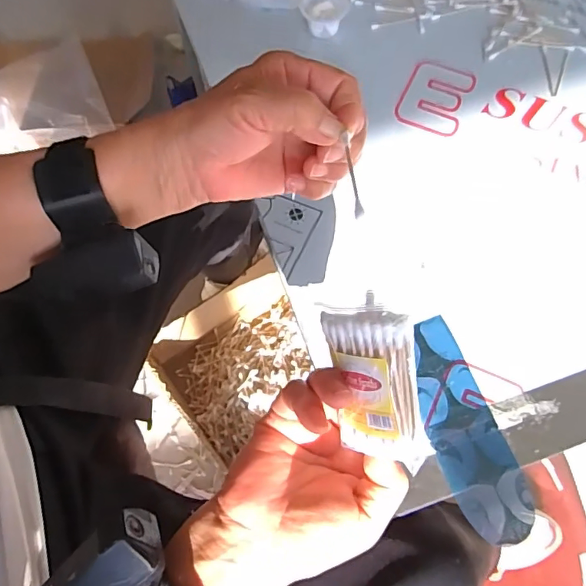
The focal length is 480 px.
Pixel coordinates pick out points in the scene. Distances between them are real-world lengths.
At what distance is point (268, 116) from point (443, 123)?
1.081ft

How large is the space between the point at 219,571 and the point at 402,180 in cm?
40.1

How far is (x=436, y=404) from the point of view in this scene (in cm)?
41.9

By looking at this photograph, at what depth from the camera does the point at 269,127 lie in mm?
264

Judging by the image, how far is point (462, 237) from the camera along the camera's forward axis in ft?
1.572

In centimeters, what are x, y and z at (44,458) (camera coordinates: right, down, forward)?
(-16.0, 10.6, 30.1)

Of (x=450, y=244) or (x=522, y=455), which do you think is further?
(x=450, y=244)

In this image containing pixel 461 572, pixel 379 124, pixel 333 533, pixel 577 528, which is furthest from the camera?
pixel 577 528

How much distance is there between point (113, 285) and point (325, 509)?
0.569 feet

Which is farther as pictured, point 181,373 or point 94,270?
point 181,373

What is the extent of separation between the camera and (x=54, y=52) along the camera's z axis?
1079 mm

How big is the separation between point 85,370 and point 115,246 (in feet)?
0.452

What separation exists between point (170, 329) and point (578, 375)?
0.585 meters

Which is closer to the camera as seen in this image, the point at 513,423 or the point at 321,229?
the point at 513,423

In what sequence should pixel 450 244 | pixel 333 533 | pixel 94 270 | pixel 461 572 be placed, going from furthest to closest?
pixel 450 244 > pixel 461 572 > pixel 94 270 > pixel 333 533

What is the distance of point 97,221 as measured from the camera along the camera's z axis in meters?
0.290

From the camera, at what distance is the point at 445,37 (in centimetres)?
56.7

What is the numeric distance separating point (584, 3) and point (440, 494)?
0.583 meters

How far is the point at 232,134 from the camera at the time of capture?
267 mm

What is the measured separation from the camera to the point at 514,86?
1.765 ft

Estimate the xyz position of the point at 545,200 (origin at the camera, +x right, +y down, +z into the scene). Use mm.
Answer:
(253, -92, 489)

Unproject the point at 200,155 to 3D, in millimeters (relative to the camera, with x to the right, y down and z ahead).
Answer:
(-53, -78, 279)

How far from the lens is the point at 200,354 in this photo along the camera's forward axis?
87.7 centimetres
